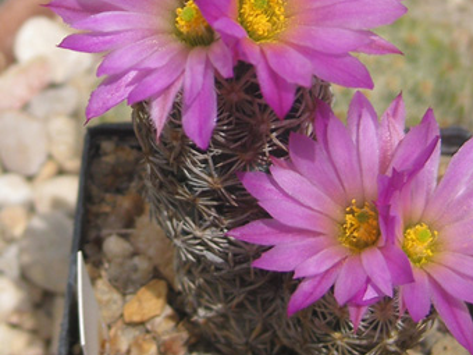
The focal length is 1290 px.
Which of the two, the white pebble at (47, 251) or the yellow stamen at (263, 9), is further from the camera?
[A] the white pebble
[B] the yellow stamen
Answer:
A
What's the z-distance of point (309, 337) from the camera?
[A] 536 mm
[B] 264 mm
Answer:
B
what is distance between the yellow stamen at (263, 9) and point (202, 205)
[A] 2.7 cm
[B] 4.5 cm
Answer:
B
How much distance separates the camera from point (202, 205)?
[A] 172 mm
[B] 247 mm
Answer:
B
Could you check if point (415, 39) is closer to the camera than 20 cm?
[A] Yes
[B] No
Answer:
B
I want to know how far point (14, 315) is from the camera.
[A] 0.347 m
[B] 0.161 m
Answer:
A
